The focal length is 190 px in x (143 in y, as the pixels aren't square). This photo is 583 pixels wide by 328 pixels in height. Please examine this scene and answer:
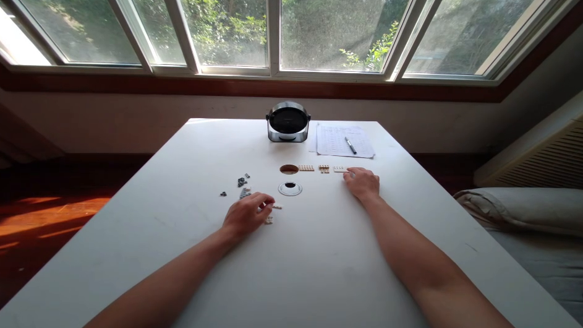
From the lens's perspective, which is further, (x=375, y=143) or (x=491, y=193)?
(x=491, y=193)

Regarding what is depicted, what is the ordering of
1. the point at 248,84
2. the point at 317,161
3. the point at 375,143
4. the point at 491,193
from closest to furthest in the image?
1. the point at 317,161
2. the point at 375,143
3. the point at 491,193
4. the point at 248,84

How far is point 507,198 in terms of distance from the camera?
2.892 ft

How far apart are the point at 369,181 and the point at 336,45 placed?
1080mm

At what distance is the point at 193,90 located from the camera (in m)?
1.422

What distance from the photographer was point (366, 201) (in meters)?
0.467

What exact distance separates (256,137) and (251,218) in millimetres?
513

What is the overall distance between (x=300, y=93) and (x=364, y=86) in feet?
1.516

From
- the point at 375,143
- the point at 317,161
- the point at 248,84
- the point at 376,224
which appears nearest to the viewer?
the point at 376,224

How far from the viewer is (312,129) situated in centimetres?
85.8

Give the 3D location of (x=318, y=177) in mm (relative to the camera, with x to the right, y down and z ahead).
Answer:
(82, 57, 588)

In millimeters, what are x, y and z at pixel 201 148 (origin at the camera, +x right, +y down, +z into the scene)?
(-335, -77, 720)

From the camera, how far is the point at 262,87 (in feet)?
4.636

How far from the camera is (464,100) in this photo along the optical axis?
1.546 metres

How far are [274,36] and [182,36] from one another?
470 mm

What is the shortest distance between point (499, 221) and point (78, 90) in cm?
276.6

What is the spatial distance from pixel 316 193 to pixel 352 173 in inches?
4.98

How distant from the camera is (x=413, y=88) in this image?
1.361 m

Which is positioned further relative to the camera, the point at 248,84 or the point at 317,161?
the point at 248,84

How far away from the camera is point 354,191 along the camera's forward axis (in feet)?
1.662

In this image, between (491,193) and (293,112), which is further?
(491,193)

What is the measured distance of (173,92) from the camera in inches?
57.15

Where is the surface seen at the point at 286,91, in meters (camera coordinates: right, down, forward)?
(-0.040, -0.730, 1.477)
